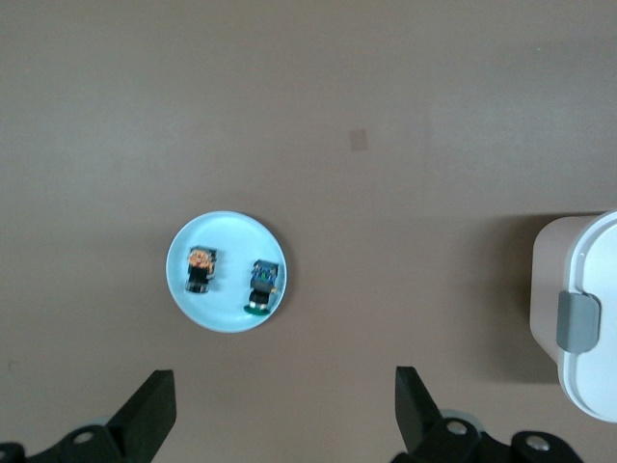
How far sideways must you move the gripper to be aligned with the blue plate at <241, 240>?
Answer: 9.6 cm to the left
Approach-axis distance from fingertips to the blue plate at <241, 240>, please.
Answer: Approximately 40.4 cm
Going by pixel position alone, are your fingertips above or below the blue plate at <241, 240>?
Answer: Below
